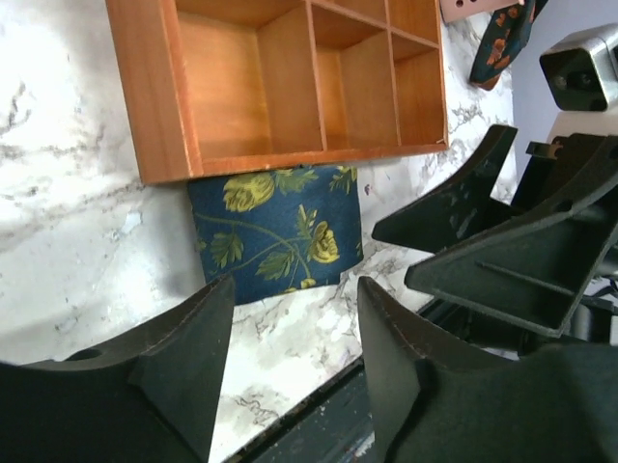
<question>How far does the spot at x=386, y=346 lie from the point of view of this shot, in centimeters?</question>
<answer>Roughly 8.8 cm.</answer>
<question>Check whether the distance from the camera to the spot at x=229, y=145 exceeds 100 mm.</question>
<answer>Yes.</answer>
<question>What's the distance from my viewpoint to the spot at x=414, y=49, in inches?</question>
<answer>Roughly 12.3 in.</answer>
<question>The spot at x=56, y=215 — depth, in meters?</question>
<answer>Roughly 0.163 m.</answer>
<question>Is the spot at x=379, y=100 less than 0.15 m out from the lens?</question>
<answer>No.</answer>
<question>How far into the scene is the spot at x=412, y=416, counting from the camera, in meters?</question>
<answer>Roughly 0.067 m.</answer>
